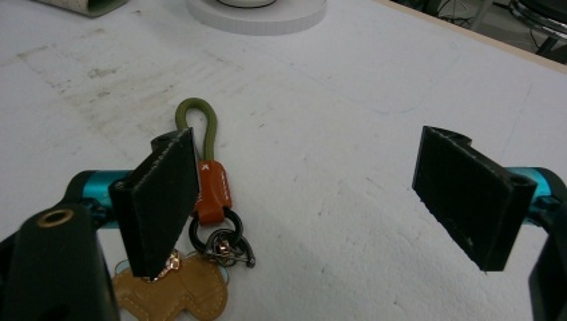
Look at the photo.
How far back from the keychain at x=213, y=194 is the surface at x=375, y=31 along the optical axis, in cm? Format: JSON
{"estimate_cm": 16.7}

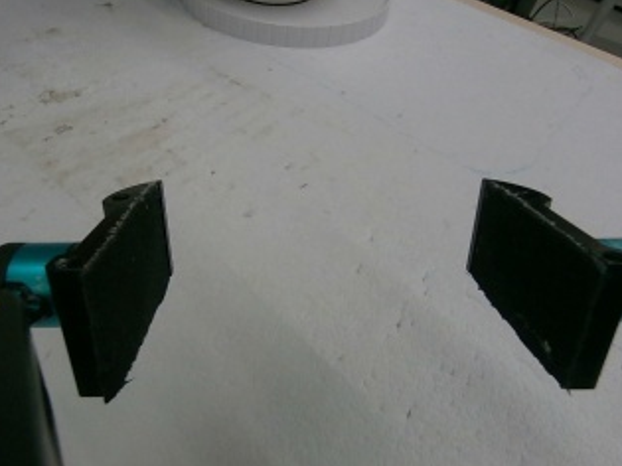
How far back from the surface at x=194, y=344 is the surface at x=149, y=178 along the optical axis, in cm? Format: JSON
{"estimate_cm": 4.8}

